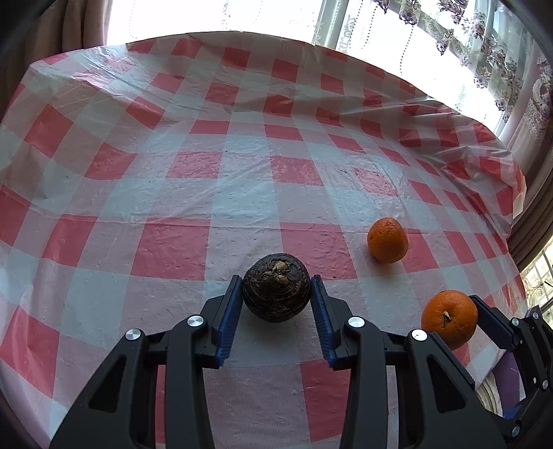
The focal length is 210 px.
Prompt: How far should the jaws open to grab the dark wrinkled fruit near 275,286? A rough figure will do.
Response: Approx. 4 centimeters

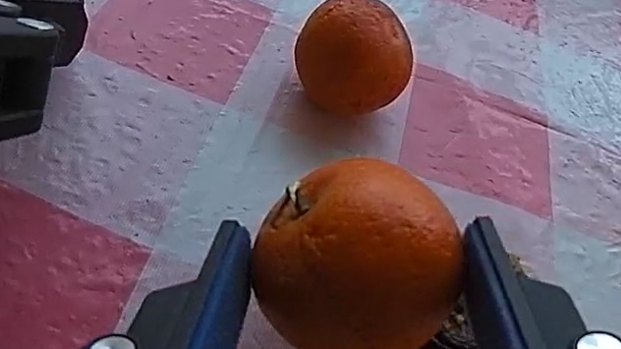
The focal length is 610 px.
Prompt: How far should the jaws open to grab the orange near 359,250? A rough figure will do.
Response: Approx. 4 centimeters

